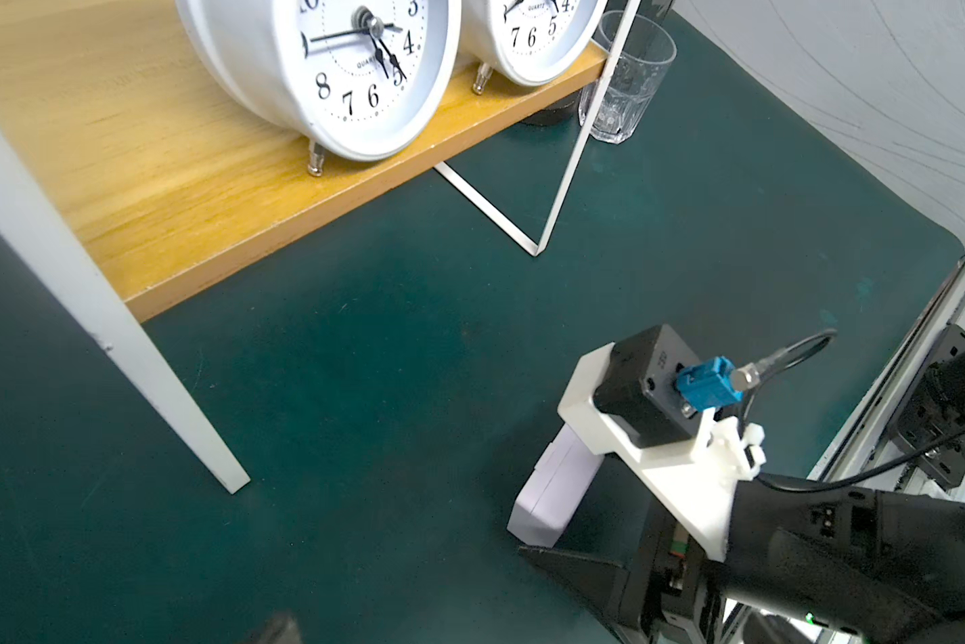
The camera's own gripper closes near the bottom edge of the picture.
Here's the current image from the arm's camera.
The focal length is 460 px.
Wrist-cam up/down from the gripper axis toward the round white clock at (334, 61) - up
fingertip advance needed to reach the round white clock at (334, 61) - 11.8 centimeters
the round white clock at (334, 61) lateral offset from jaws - left: 6.5 centimeters
